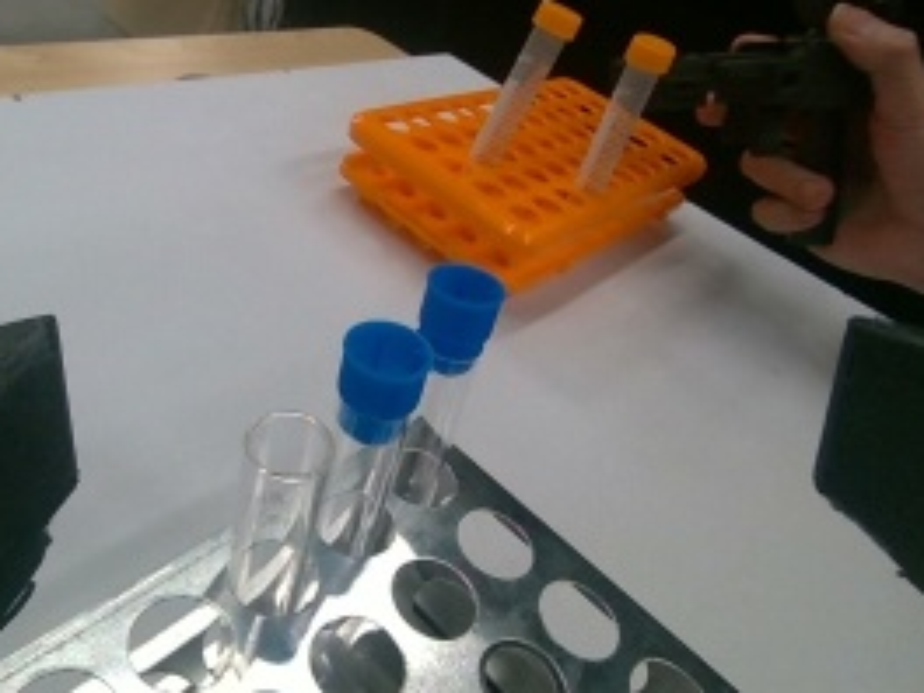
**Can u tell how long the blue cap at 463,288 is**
0.9 in or so.

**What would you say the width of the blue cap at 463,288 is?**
roughly 0.6 in

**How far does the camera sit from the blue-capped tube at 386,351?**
Roughly 5.4 in.

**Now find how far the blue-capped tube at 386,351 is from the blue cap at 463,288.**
Close to 1.1 in.

